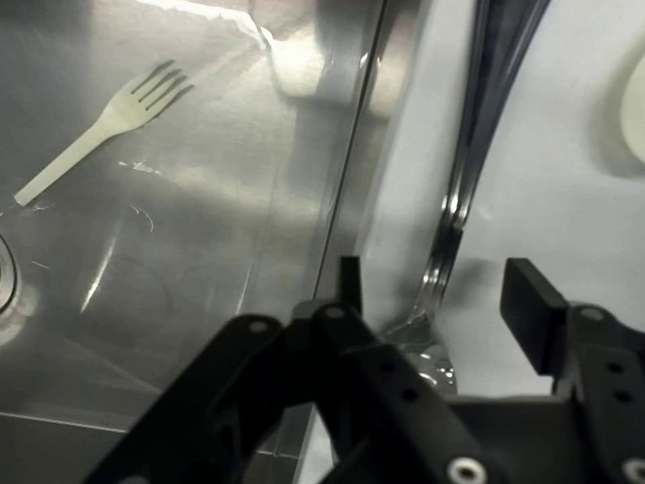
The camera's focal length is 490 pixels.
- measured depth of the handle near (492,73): 5.9 inches.
